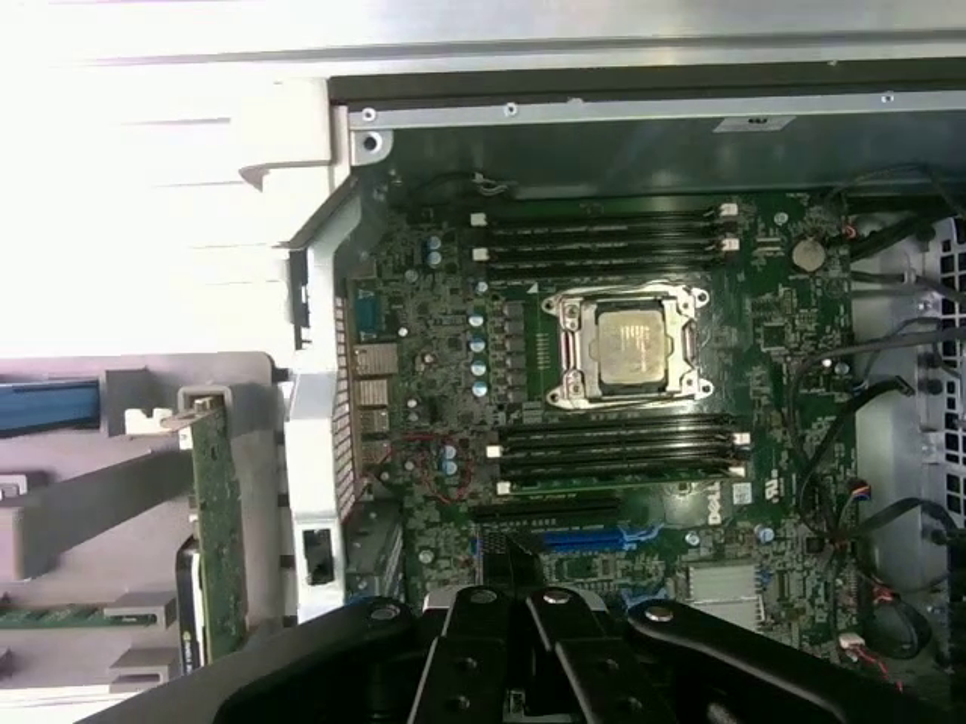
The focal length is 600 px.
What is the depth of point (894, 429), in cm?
38.1
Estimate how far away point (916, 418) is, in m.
0.382
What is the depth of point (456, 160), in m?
0.264
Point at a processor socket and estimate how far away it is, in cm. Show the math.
Location: (628, 350)
Edge pixels: (561, 348), (695, 342)
Apparent size = sqrt((695 - 561)^2 + (348 - 342)^2) = 134 px
Actual size ≈ 8.2 cm
Depth = focal length * actual size / apparent size = 600 * 8.2 / 134 = 36.7 cm
